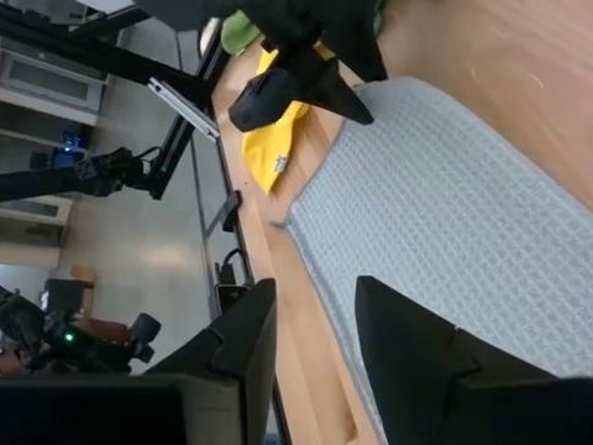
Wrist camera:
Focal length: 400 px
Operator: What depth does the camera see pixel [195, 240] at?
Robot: 288.4 centimeters
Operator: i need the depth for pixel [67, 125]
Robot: 543.7 centimeters
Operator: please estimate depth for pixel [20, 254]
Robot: 563.4 centimeters
